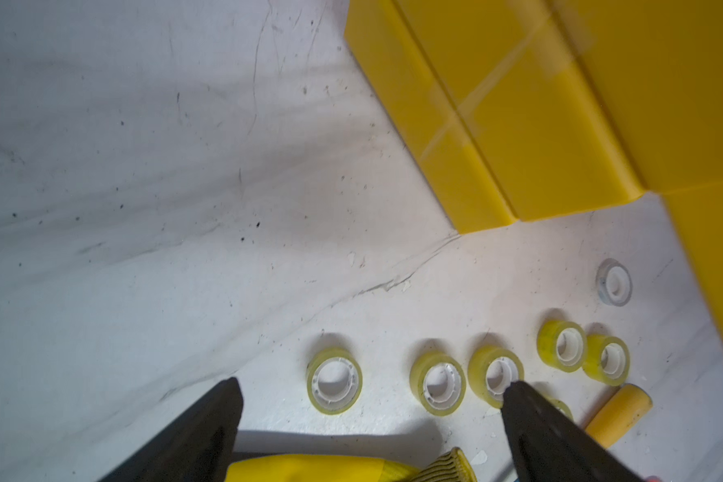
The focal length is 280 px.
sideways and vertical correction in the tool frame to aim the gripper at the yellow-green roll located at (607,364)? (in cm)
right by 25.5 centimeters, down by 16.2 centimeters
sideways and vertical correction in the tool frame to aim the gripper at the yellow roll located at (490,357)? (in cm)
right by 10.3 centimeters, down by 11.2 centimeters
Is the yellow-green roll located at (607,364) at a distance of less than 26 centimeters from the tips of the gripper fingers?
no
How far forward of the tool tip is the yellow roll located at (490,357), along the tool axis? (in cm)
approx. 11.4 centimeters
